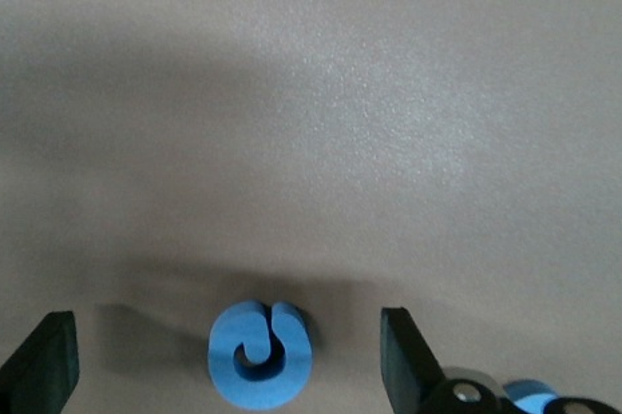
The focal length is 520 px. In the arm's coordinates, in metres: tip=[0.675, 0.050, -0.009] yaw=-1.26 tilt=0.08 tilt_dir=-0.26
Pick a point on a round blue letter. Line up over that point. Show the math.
Round blue letter: pixel (258, 353)
Where the gripper would land: (229, 318)
Error right in the picture ≈ 0.010 m
Error up in the picture ≈ -0.006 m
Picture right, in the arm's axes = (cos(yaw), sin(yaw)) = (cos(-1.26), sin(-1.26)) = (0.306, -0.952)
Picture up, in the arm's axes = (-sin(yaw), cos(yaw)) = (0.952, 0.306)
Move = error right × picture right + error up × picture up = 0.010 × (0.306, -0.952) + (-0.006) × (0.952, 0.306) = (-0.003, -0.011) m
New position = tip + move = (0.675, 0.050) + (-0.003, -0.011) = (0.672, 0.039) m
Distance to move = √((-0.003)² + (-0.011)²) = 0.011 m
Lined up before the move (within 0.02 m)? 0.011 < 0.02, so yes
